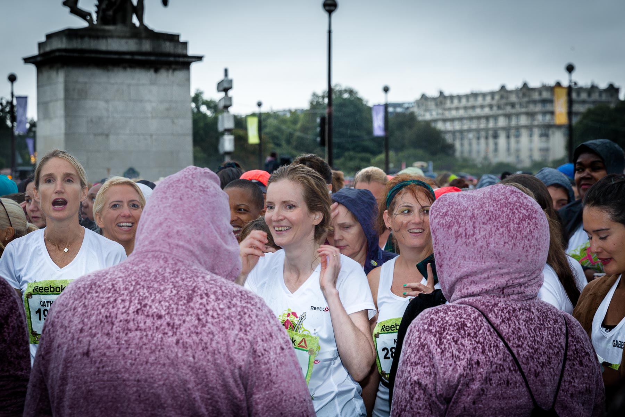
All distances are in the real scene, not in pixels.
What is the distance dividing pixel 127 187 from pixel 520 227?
374 centimetres

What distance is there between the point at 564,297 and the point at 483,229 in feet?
5.64

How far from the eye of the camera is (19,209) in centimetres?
499

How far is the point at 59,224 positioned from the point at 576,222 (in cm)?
471

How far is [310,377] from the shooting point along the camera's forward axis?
3.19 m

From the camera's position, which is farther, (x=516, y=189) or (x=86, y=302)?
(x=516, y=189)

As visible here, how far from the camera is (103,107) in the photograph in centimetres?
1375

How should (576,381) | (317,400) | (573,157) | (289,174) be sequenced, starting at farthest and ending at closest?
(573,157) > (289,174) > (317,400) > (576,381)

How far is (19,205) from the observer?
5.12 metres

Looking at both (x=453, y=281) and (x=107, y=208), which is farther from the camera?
(x=107, y=208)

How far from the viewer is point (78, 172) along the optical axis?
170 inches

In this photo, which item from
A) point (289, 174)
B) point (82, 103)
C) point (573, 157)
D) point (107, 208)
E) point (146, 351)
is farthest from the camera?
point (82, 103)

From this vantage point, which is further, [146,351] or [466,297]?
[466,297]

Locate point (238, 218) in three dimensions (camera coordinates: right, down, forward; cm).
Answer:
(-66, 9, 538)

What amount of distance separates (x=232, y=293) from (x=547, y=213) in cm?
333

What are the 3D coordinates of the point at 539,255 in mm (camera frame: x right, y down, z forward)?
(899, 188, 2385)

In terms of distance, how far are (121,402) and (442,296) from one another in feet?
5.80

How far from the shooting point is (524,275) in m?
2.38

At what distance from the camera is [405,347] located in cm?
239

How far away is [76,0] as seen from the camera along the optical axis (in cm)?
1388

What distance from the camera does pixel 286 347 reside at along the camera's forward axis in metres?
2.09

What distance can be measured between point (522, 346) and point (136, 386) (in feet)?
4.60

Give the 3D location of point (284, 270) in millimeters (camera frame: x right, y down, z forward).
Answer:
(-170, 373, 3609)
